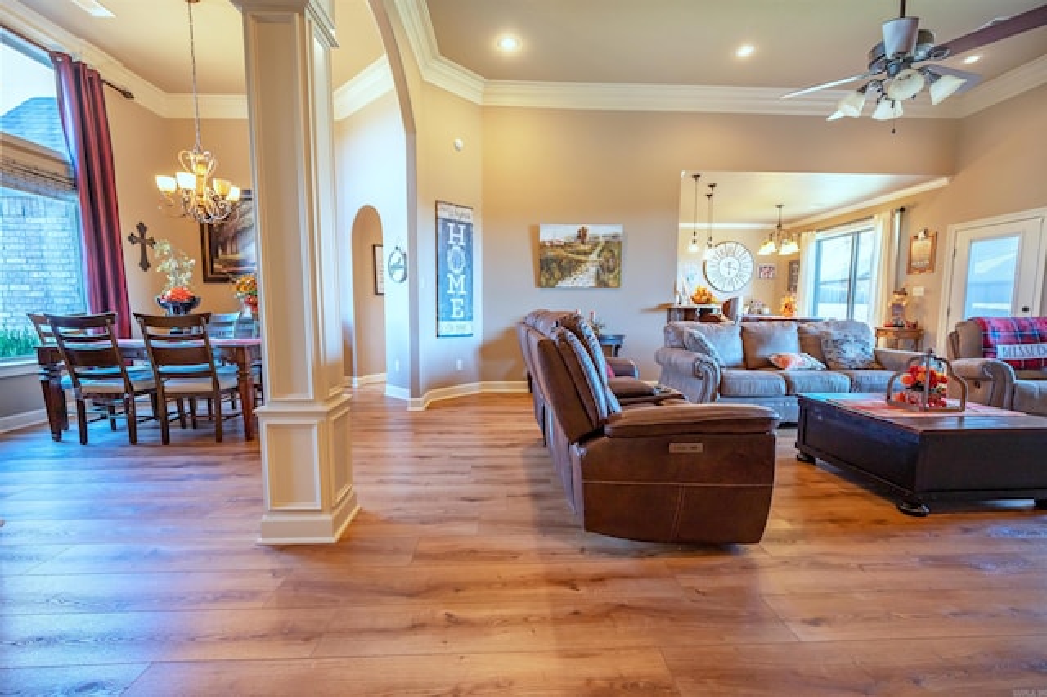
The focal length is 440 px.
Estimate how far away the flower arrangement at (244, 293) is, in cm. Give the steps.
Endpoints: (250, 273), (253, 313)
Real size ~ 34.5 cm
Apparent size = sqrt((253 - 250)**2 + (313 - 273)**2) = 40 px
Depth = focal length * real size / apparent size = 440 * 34.5 / 40 = 379.5 cm
